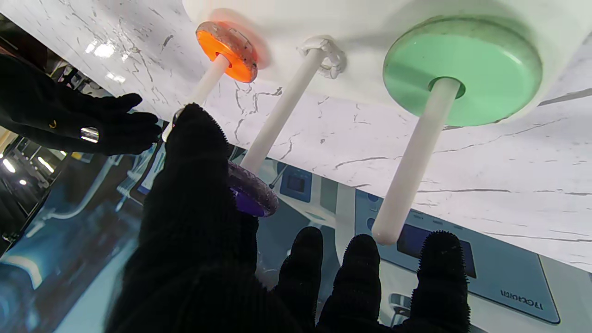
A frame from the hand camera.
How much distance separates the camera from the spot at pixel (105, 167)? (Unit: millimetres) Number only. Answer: 981
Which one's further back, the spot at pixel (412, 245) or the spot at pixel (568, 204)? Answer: spot at pixel (412, 245)
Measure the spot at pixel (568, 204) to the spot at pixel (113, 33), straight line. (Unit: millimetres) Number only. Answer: 490
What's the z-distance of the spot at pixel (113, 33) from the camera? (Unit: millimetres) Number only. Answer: 324
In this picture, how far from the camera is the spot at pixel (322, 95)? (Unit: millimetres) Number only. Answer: 210
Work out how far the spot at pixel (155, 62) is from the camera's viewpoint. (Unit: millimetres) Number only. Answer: 340
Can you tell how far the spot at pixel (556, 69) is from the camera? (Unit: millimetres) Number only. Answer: 101
